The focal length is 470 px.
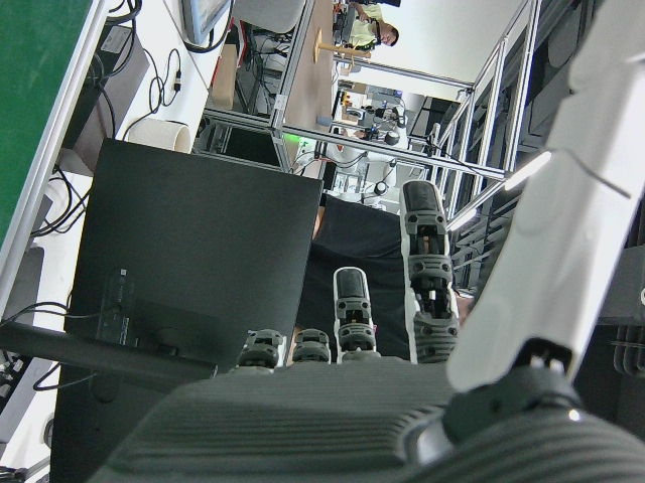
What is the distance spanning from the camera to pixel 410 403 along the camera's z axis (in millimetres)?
86

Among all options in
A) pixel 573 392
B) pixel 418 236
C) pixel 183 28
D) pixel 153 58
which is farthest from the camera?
pixel 183 28

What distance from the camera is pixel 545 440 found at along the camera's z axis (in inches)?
2.47

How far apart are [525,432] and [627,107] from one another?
52 millimetres

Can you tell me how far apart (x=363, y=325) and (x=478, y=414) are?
0.151m

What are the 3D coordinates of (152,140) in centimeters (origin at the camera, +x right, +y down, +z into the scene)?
(-33.4, -20.3, 91.0)

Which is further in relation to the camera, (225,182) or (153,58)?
(153,58)

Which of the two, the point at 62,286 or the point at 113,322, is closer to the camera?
the point at 113,322

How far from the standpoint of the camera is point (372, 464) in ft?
0.234

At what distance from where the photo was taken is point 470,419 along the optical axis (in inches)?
2.96

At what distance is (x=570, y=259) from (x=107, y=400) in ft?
2.369

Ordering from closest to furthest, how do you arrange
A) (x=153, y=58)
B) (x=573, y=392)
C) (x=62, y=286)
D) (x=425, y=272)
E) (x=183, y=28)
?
(x=573, y=392)
(x=425, y=272)
(x=62, y=286)
(x=153, y=58)
(x=183, y=28)

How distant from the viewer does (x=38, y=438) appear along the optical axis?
85.1cm

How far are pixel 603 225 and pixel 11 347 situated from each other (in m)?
0.652

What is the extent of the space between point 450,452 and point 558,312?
2.7cm

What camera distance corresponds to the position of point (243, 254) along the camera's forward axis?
63.1cm

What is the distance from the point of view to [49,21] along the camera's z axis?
0.813 ft

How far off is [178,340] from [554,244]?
0.631 meters

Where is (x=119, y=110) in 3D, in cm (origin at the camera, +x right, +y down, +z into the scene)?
(-31.9, -21.0, 72.7)

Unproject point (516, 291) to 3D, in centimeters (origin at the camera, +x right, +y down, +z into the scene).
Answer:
(3.2, 0.8, 7.7)

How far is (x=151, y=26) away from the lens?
90.6 centimetres

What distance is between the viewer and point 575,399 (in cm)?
7.0
